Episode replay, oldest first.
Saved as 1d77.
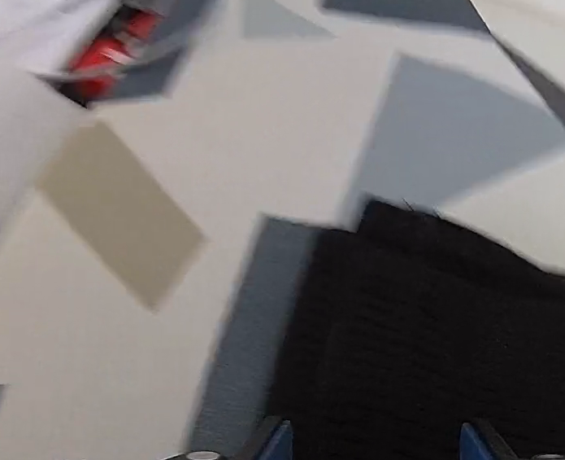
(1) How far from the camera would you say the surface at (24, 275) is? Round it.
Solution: Depth: 8 inches.
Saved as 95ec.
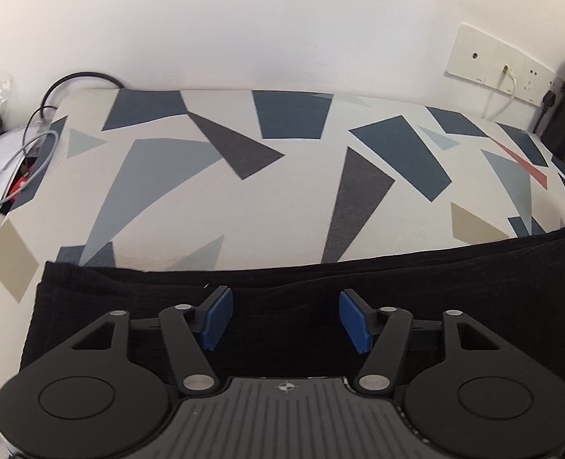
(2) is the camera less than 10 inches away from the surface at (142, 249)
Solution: yes
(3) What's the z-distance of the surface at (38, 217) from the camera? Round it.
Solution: Estimated at 9 inches.
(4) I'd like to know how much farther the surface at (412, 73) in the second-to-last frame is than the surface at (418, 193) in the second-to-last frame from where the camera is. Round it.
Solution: About 2 inches further away.
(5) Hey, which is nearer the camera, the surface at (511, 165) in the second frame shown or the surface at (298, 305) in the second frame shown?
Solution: The surface at (298, 305) in the second frame shown is closest.
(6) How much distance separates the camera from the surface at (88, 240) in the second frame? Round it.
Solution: 8 inches from the camera.
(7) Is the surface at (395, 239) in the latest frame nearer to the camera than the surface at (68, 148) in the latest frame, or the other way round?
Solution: Closer: the surface at (395, 239) in the latest frame
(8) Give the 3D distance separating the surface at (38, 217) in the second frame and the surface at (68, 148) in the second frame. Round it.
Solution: My estimate is 4 inches.
